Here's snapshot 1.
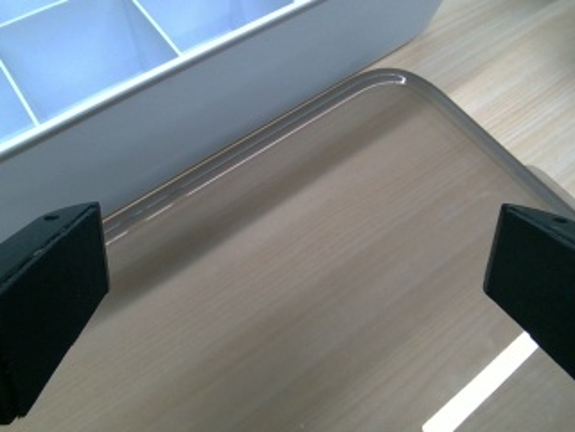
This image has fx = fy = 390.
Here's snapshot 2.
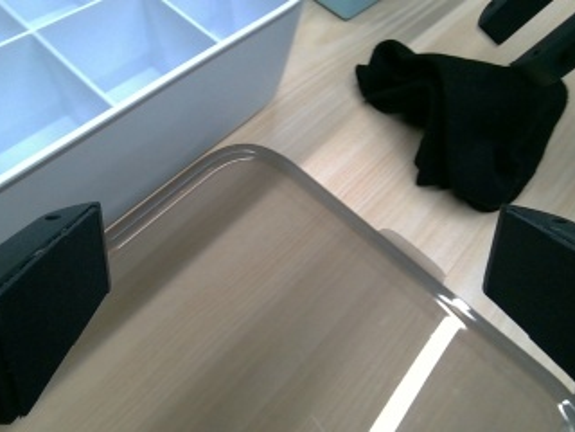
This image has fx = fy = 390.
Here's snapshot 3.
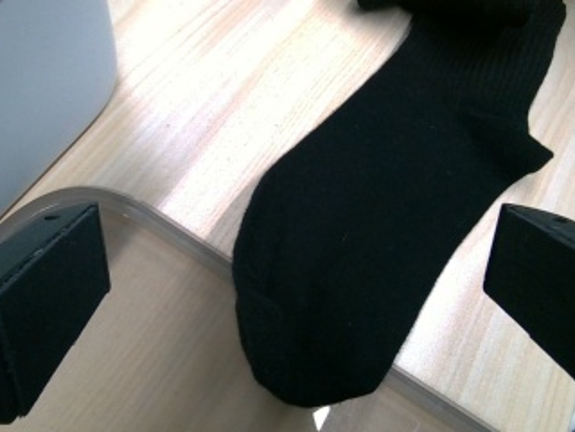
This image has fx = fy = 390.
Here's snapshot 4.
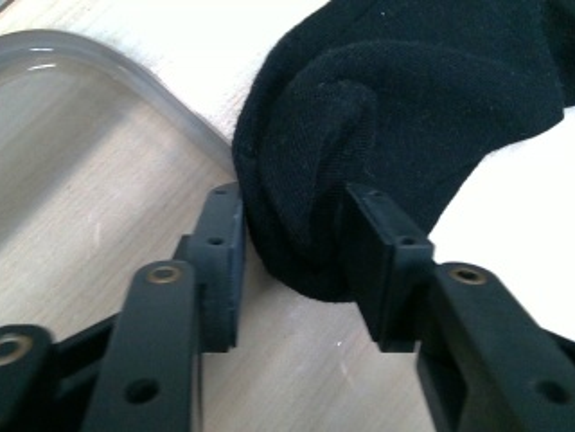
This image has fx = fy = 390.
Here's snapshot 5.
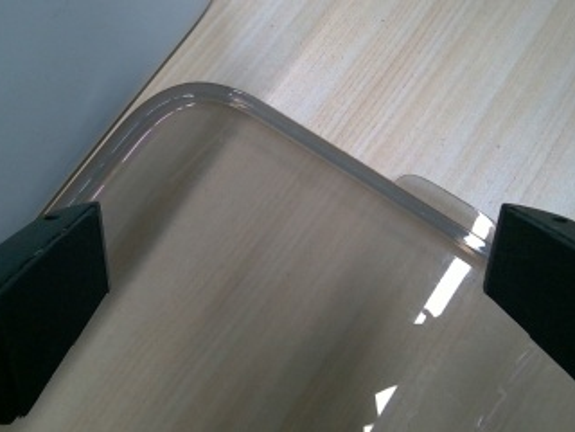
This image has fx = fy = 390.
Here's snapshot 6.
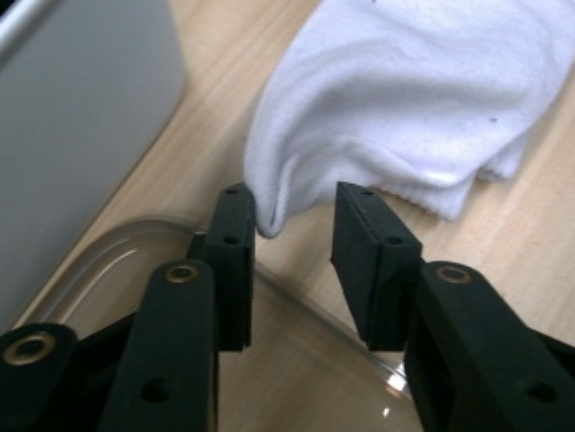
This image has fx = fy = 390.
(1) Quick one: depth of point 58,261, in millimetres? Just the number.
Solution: 130
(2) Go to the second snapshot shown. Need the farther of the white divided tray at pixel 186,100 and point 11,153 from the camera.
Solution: point 11,153
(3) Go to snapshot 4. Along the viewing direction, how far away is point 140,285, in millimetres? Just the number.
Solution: 67
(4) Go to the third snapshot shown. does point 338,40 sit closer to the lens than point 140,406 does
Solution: no
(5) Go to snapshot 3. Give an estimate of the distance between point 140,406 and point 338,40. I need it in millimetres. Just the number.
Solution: 185
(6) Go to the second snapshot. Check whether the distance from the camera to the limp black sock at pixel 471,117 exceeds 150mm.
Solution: yes
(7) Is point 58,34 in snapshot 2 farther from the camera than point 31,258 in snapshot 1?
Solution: yes
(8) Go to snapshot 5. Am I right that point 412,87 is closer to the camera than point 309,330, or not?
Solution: no
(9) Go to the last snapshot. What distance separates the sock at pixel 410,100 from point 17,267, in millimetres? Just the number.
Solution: 125
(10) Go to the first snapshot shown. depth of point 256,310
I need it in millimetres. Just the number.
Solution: 175
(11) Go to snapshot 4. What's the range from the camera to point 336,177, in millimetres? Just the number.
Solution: 113
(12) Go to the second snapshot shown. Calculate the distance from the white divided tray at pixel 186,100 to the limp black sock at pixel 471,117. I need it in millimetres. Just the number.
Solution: 173
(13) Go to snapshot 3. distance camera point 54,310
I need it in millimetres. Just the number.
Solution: 69
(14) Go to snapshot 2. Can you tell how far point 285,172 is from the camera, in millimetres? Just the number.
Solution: 226
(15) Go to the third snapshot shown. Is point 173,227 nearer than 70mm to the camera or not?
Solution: no
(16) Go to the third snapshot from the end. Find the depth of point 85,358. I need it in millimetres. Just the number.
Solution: 65
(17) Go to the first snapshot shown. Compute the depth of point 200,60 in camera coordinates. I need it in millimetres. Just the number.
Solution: 132
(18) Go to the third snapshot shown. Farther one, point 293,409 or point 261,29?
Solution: point 261,29
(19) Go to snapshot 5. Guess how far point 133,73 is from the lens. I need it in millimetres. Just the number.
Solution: 141
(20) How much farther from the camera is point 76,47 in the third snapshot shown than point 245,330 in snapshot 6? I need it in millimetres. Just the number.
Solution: 39
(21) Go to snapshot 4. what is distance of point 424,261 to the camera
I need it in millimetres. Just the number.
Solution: 78
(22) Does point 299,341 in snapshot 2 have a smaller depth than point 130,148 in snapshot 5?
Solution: no
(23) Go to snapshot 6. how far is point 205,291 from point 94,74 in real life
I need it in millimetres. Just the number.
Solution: 63
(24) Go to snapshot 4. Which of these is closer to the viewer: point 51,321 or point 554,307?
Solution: point 51,321
